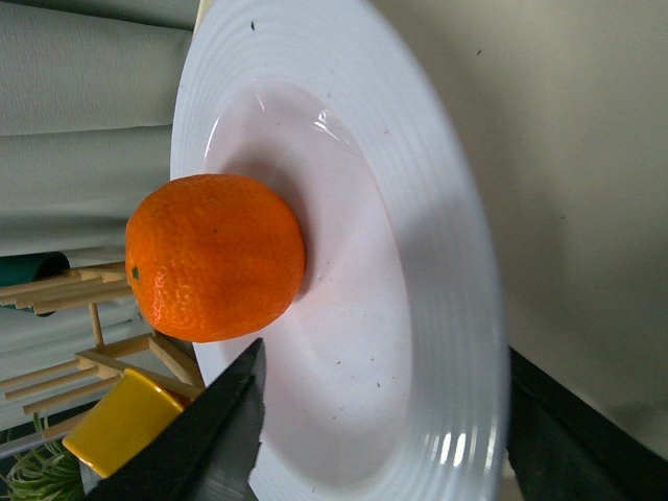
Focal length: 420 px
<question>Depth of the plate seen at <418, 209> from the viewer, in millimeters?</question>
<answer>93 mm.</answer>
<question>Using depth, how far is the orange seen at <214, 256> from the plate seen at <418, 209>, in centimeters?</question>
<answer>8.1 cm.</answer>
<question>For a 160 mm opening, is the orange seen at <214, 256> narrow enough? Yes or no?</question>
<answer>Yes.</answer>
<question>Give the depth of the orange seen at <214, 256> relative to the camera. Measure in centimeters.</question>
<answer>14.5 cm.</answer>
